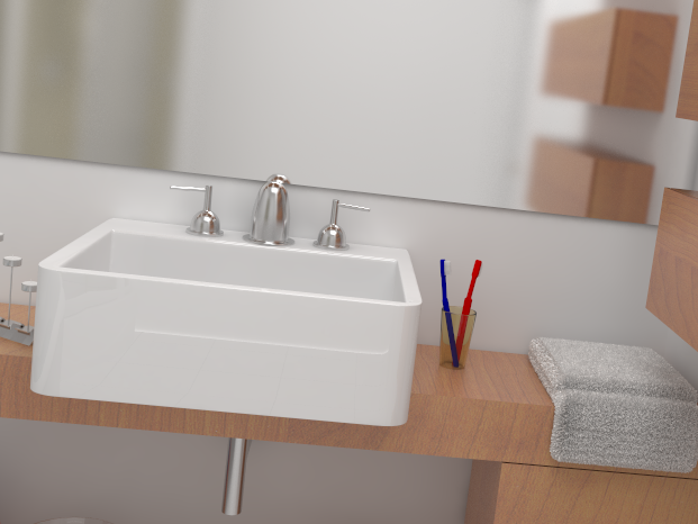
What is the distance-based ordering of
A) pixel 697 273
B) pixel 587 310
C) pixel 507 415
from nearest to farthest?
pixel 697 273
pixel 507 415
pixel 587 310

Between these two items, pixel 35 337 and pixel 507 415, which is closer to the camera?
pixel 35 337

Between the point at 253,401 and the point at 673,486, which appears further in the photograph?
the point at 673,486

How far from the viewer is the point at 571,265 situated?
2252 millimetres

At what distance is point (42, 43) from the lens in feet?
7.08

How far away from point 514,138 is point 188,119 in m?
0.71

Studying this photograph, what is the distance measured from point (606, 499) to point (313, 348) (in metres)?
0.71

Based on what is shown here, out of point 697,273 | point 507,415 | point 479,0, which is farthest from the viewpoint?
point 479,0

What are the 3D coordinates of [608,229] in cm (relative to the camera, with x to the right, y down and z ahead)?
(59, -7, 223)

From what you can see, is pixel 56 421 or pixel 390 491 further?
pixel 390 491

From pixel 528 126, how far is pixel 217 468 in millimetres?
1056

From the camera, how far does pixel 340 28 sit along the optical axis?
2.14 metres

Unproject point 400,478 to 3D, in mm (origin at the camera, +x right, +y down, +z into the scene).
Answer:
(122, 505, 2353)

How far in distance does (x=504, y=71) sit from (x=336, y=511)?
1.09 m

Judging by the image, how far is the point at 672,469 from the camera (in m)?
1.93

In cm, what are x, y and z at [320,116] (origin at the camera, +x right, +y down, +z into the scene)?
(-6, -32, 218)

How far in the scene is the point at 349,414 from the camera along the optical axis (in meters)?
1.75

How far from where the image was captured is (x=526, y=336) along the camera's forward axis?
7.50 feet

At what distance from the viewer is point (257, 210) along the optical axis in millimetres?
2126

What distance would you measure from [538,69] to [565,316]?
1.87ft

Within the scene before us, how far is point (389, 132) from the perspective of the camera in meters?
2.19

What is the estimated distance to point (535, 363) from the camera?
2.18 m

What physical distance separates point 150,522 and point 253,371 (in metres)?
0.82
